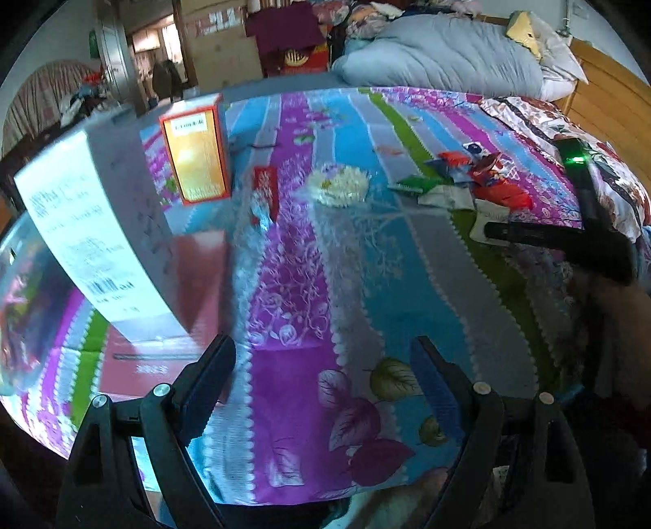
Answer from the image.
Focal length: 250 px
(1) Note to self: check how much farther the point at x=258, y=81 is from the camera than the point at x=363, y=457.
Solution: The additional distance from the camera to the point at x=258, y=81, beyond the point at x=363, y=457, is 72.4 cm.
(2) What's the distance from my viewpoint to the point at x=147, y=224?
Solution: Looking through the camera, the point at x=147, y=224 is about 12.7 cm away.
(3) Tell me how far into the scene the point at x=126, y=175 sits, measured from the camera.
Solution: The distance from the camera to the point at x=126, y=175 is 9.8 cm.
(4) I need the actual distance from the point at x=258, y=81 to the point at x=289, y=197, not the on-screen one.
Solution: Measured point to point, the point at x=258, y=81 and the point at x=289, y=197 are 98.3 cm apart.
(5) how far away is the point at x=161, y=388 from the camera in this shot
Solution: Looking through the camera, the point at x=161, y=388 is about 6.6 cm away.
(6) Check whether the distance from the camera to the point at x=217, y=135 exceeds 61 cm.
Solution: No
